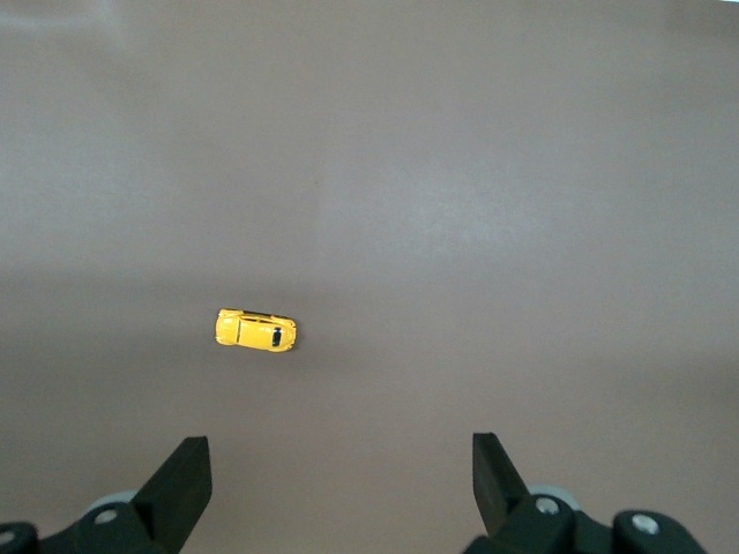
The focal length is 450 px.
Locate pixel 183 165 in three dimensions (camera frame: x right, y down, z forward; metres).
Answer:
(-0.252, -0.151, 0.593)

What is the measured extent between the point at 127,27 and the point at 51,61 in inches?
4.38

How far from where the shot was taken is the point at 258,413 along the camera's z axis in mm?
618

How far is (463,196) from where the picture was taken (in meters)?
0.59

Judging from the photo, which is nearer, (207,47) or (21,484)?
(207,47)

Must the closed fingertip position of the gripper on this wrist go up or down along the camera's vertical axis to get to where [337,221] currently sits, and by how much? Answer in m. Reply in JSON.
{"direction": "up", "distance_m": 0.137}

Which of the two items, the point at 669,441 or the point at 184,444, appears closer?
the point at 184,444

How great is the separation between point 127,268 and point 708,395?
0.82m

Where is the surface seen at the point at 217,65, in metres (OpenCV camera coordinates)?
(-0.203, -0.281, 0.583)

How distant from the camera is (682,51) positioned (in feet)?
1.91

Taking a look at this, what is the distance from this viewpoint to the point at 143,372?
2.013 feet

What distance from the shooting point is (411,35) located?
0.58m

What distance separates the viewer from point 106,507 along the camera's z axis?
4.34 inches

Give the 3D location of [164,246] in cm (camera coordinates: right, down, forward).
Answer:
(-28.1, -4.4, 60.1)

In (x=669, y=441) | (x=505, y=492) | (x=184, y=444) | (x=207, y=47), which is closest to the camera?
(x=505, y=492)

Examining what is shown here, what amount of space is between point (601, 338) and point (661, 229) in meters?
0.17

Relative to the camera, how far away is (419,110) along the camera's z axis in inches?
23.08

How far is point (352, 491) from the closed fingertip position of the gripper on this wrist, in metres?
0.52

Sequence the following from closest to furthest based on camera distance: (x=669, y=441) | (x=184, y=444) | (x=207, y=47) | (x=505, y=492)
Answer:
(x=505, y=492), (x=184, y=444), (x=207, y=47), (x=669, y=441)

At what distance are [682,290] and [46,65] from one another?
903 millimetres

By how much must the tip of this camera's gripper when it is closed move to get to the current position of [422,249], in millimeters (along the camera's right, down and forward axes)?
(77, -99, 437)

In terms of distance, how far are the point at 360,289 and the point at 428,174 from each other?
0.581ft

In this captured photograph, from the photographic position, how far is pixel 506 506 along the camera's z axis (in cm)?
11.4

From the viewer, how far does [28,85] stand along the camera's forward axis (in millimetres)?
586

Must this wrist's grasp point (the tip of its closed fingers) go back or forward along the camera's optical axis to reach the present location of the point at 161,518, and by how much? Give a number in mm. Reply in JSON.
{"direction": "back", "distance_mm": 48}

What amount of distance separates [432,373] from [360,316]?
0.12 meters

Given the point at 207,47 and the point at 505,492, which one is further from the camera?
the point at 207,47
